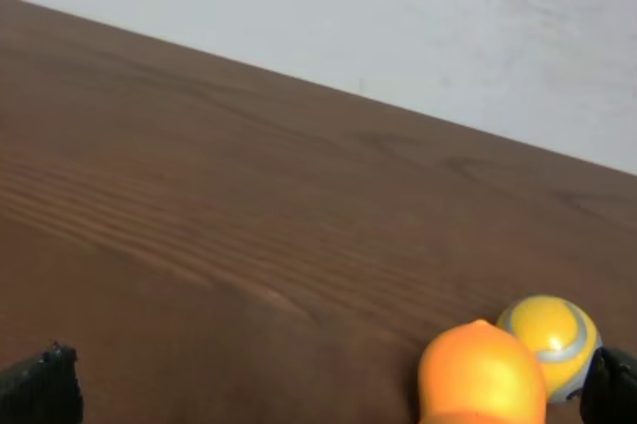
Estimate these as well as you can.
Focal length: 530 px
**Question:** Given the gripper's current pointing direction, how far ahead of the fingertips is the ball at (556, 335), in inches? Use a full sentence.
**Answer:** For the fingertips to be even with the ball at (556, 335), the arm must advance 5.7 inches.

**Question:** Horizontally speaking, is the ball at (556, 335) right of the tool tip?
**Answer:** Yes

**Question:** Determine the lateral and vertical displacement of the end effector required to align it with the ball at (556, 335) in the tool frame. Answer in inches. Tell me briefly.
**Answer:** Shift 4.9 inches to the right and 4.7 inches down.

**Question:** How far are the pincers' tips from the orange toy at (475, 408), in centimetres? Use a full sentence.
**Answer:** The Euclidean distance from the gripper fingertips to the orange toy at (475, 408) is 16.8 centimetres.

